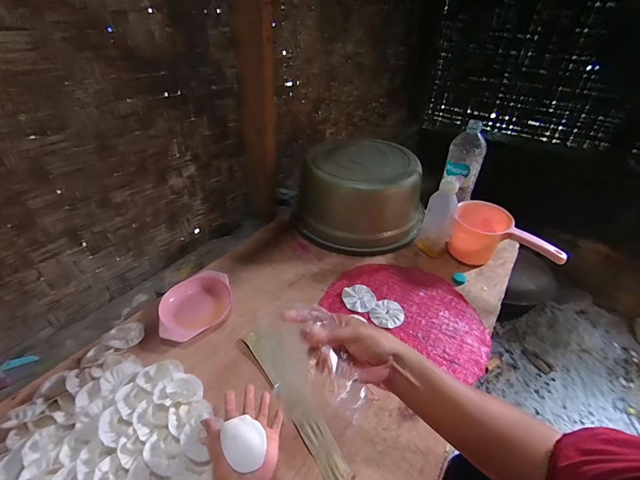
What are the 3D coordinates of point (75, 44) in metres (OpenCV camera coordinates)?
(-0.438, -0.350, 0.573)

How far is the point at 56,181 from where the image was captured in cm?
65.0

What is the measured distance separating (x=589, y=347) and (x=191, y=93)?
2148 mm

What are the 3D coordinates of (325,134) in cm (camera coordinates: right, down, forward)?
(2.0, -42.9, 129.4)

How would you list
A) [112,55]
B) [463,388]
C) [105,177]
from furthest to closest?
[105,177]
[112,55]
[463,388]

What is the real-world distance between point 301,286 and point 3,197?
60.7 cm

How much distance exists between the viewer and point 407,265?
0.866 m

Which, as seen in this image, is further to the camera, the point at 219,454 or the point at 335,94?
the point at 335,94

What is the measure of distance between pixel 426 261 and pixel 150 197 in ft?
2.462

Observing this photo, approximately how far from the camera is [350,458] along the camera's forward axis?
496 millimetres

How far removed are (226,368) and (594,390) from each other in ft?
6.120

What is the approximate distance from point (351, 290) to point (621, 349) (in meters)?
1.870

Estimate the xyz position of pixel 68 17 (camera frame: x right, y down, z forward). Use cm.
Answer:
(-43.3, -38.2, 54.9)

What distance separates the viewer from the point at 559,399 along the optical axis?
5.026 ft

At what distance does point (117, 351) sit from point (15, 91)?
485mm

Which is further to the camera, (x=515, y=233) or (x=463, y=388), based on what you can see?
(x=515, y=233)

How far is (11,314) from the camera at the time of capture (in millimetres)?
669

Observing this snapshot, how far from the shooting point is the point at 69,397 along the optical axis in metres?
0.534

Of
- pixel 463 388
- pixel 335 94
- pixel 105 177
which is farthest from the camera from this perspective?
pixel 335 94

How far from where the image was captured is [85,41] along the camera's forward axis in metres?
0.583

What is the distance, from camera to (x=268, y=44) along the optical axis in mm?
782

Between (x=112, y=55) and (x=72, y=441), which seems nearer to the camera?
(x=72, y=441)

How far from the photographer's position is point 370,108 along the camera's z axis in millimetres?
1550
